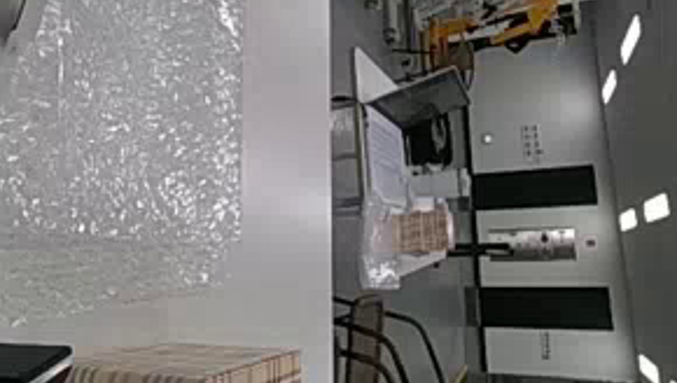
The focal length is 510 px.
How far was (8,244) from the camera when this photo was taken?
0.792 ft

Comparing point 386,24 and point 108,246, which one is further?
point 386,24

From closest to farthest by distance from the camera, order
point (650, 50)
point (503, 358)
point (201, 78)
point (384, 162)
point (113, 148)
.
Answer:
point (113, 148)
point (201, 78)
point (384, 162)
point (650, 50)
point (503, 358)

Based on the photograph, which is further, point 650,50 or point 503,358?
point 503,358

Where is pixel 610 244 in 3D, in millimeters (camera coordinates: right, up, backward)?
(4729, -904, -9097)

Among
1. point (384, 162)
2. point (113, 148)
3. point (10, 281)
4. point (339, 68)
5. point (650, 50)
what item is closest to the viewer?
point (10, 281)

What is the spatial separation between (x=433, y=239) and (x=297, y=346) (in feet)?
2.752

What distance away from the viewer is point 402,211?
149.6 centimetres

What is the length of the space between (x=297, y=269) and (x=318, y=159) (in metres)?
0.158

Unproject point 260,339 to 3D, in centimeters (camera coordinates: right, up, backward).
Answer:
(-7.5, -14.1, -49.1)

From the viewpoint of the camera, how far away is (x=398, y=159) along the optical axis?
5.006ft

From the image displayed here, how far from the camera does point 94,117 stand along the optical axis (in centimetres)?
28.7

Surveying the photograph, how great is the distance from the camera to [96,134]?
0.945ft

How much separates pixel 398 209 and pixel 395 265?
0.172m

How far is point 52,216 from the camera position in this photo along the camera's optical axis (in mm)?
262

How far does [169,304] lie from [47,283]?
0.374ft

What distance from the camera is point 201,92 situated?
385 mm

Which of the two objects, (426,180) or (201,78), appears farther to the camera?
(426,180)

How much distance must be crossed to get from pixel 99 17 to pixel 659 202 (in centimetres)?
760.6

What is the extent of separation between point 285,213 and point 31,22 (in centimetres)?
35.2

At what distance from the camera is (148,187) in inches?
13.01

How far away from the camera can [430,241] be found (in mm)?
1351

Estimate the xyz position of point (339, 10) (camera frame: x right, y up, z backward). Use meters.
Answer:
(0.006, 1.272, -3.482)
